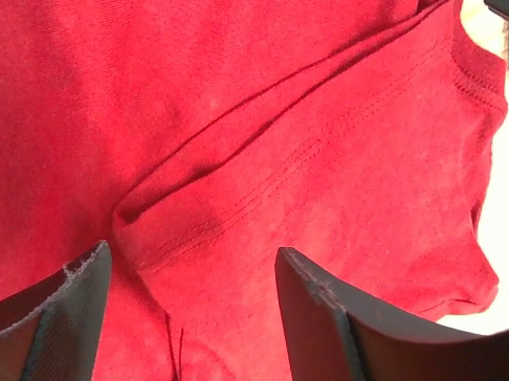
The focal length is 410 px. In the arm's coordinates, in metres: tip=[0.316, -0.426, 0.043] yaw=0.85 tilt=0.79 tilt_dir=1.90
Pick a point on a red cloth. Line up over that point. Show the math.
Red cloth: at (198, 109)
Where the gripper would land: (177, 241)
Error right in the picture ≈ 0.010 m
Error up in the picture ≈ 0.052 m
Picture right, in the arm's axes = (cos(yaw), sin(yaw)) = (cos(0.85), sin(0.85)) = (0.660, 0.751)
Picture up, in the arm's axes = (-sin(yaw), cos(yaw)) = (-0.751, 0.660)
Move = error right × picture right + error up × picture up = 0.010 × (0.660, 0.751) + 0.052 × (-0.751, 0.660) = (-0.032, 0.042) m
Target = tip + move = (0.316, -0.426) + (-0.032, 0.042) = (0.284, -0.384) m
Length of the move = √((-0.032)² + 0.042²) = 0.053 m
Lined up to begin with (within 0.02 m)? 0.053 ≥ 0.02, so no
